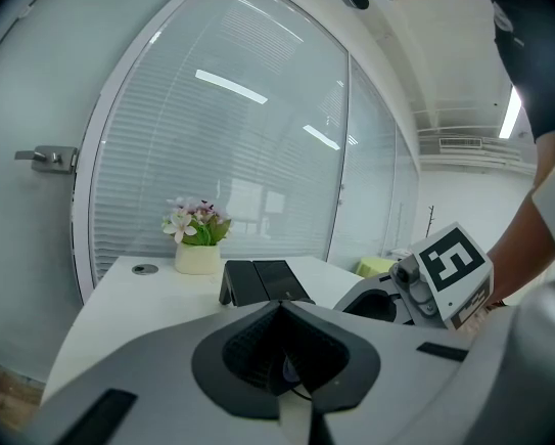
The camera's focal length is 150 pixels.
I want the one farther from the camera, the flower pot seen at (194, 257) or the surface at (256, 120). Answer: The surface at (256, 120).
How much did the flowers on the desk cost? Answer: The photo doesn't show a price, so I can't tell how much they cost.
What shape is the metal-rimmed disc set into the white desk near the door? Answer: It is round, looking like an oval from this angle.
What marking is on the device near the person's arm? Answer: It has a black and white square marker with a blocky pattern, like a fiducial tag.
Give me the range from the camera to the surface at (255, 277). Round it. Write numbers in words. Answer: Nine inches.
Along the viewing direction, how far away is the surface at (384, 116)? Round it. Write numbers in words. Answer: Forty-eight inches.
